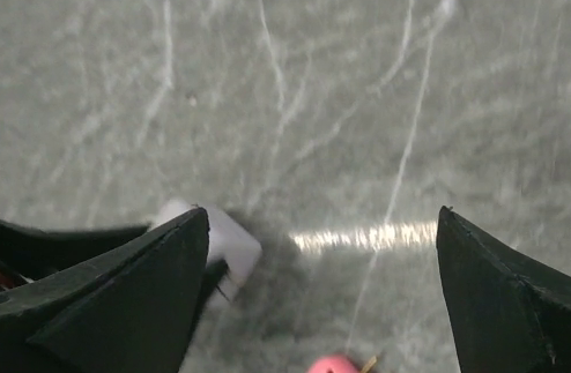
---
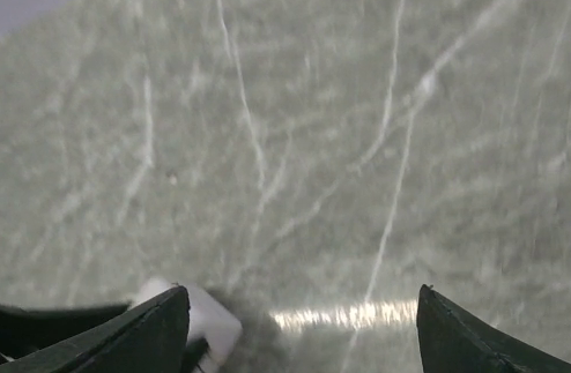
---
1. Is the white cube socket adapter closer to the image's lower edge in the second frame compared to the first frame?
yes
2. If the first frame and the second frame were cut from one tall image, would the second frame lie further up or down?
up
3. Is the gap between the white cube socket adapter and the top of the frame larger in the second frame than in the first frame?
yes
